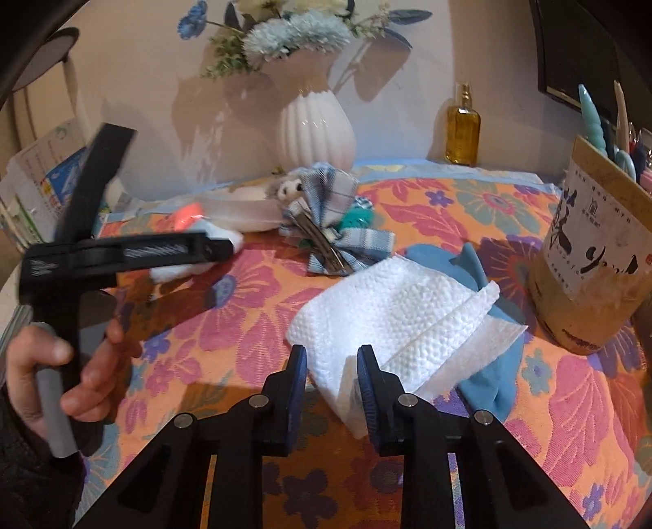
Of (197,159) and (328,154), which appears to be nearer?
(328,154)

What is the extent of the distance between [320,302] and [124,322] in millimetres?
201

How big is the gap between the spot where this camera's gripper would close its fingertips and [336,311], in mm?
27

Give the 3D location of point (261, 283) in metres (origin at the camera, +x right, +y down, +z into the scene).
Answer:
(-0.052, -0.004, 0.192)

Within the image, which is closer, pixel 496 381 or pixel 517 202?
pixel 496 381

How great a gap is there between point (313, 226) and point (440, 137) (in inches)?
12.07

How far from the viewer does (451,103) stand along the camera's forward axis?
0.266 metres

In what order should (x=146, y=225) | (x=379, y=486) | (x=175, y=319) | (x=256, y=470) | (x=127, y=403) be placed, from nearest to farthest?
(x=256, y=470), (x=379, y=486), (x=127, y=403), (x=175, y=319), (x=146, y=225)

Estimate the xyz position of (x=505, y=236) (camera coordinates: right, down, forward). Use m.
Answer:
(0.166, -0.049, 0.190)

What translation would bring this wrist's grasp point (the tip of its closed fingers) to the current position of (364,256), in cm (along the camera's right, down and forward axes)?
(2.4, -5.8, 4.1)

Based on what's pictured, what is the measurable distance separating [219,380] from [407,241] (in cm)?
17.6

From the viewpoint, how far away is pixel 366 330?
13.3 centimetres

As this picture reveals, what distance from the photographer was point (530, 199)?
0.222 metres

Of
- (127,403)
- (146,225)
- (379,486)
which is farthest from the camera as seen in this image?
(146,225)

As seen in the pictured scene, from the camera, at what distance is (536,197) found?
224 millimetres

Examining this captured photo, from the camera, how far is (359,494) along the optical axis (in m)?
0.090

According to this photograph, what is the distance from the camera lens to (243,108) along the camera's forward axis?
0.972ft

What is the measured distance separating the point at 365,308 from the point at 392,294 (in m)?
0.017

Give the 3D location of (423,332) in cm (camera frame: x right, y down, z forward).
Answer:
(4.7, 2.2, 11.8)

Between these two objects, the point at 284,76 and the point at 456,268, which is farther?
the point at 284,76

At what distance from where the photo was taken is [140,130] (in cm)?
29.4

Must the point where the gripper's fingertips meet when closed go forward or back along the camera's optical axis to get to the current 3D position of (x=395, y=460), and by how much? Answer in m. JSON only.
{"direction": "back", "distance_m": 0.030}

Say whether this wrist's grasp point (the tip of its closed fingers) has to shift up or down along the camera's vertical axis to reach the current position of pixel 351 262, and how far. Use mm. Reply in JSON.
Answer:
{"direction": "up", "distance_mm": 55}

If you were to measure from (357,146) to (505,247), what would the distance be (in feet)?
0.877

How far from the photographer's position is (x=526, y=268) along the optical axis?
16.2 centimetres

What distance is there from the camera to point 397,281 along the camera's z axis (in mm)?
145

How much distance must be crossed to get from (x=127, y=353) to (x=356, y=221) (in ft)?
0.738
